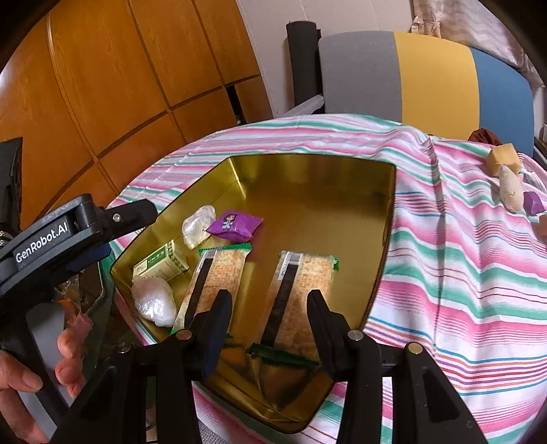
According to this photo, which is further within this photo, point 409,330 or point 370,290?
point 370,290

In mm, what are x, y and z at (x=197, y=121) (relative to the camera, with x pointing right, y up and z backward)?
(-342, 567, -854)

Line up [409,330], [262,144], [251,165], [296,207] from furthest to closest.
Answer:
[262,144] > [251,165] > [296,207] > [409,330]

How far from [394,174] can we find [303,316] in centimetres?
18.6

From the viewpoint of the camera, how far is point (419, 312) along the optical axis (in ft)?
0.427

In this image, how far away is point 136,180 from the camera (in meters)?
0.616

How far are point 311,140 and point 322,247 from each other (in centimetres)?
29.3

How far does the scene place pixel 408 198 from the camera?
223 mm

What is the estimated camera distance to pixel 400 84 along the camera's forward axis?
1.857 ft

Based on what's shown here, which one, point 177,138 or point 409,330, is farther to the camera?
point 177,138

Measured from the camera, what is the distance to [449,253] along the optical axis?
0.151m

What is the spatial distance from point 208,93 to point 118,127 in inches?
19.63

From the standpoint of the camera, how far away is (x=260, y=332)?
0.479ft

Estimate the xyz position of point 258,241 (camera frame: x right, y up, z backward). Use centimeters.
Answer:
(-1.2, -0.3, -25.3)

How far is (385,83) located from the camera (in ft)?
1.989

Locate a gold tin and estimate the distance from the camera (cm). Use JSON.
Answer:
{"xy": [308, 164], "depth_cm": 28.3}

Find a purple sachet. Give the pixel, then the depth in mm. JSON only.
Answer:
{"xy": [235, 225], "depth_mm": 230}

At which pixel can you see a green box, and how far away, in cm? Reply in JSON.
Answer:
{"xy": [160, 262], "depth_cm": 22.0}

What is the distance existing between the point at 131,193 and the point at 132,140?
276 mm

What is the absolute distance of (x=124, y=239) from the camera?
35.0 centimetres
